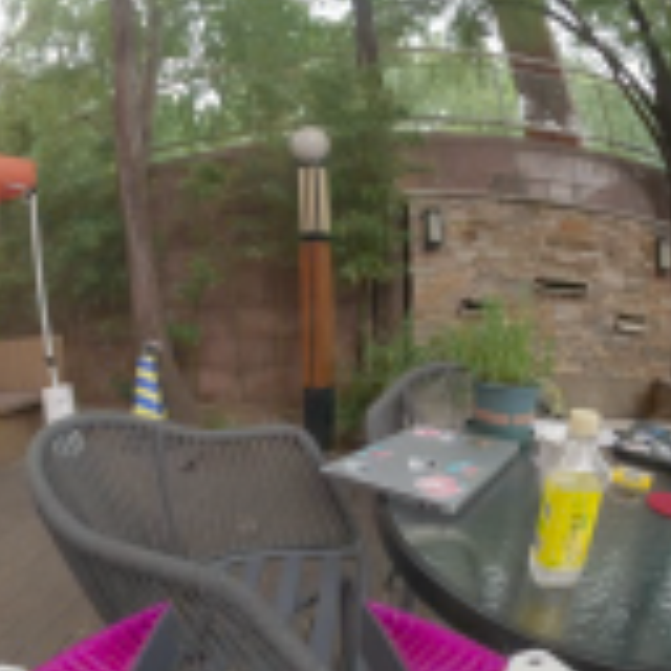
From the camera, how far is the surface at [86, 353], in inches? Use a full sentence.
The camera sees the surface at [86, 353] at a depth of 125 inches.
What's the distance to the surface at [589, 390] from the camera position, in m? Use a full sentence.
Along the camera's viewing axis, the surface at [589, 390] is 3.53 metres out.
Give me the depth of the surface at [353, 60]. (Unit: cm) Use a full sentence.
The surface at [353, 60] has a depth from the camera of 301 centimetres.
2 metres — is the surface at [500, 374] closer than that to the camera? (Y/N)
Y.
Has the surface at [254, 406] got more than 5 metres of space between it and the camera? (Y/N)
N.
